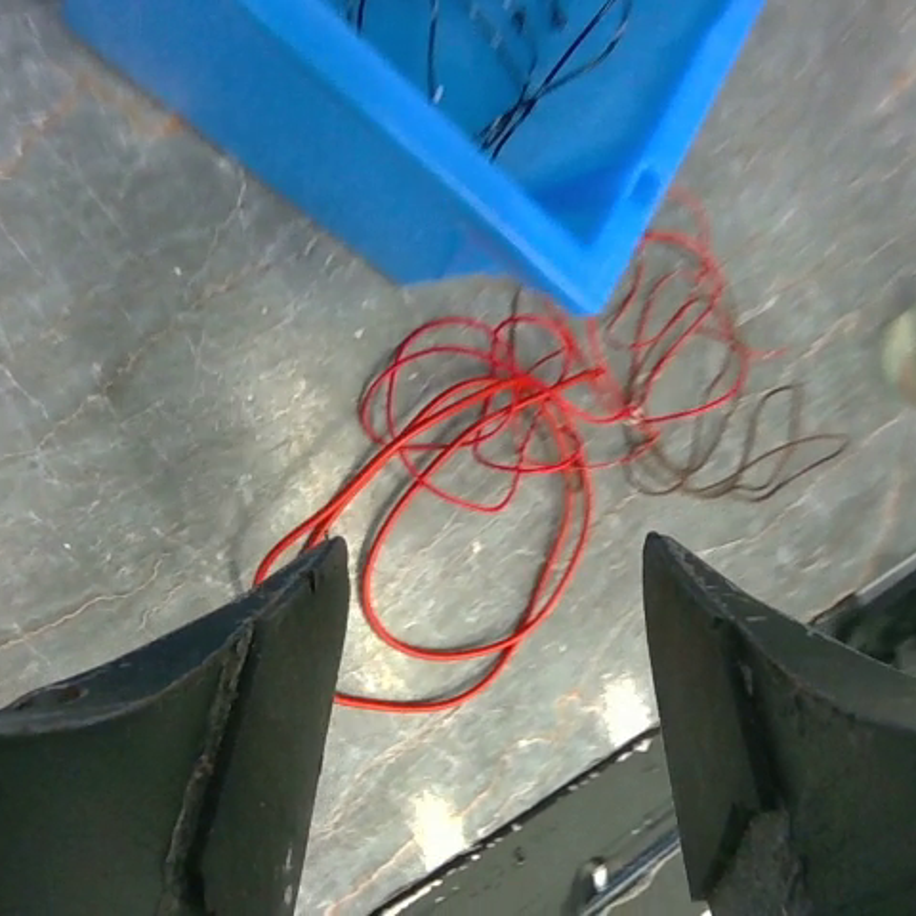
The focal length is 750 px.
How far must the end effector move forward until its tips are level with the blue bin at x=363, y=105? about 7.0 centimetres
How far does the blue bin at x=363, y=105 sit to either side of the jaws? left: 2.6 centimetres
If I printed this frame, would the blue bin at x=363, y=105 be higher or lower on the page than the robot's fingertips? higher
